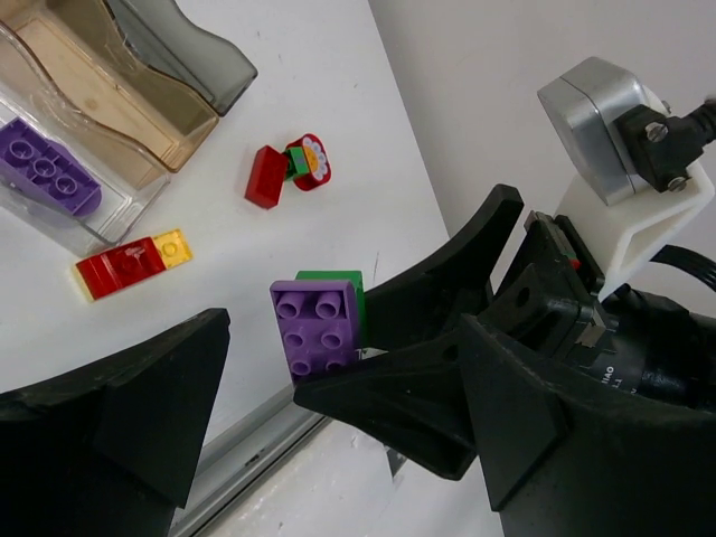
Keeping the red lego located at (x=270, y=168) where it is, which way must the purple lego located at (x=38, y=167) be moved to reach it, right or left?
Right.
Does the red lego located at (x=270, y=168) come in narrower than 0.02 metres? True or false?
False.
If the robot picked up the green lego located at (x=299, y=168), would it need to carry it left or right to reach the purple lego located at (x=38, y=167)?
Left.
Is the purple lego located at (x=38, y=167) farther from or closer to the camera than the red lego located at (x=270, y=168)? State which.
Closer.
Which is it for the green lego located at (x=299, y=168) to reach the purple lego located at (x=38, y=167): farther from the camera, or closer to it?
Closer.
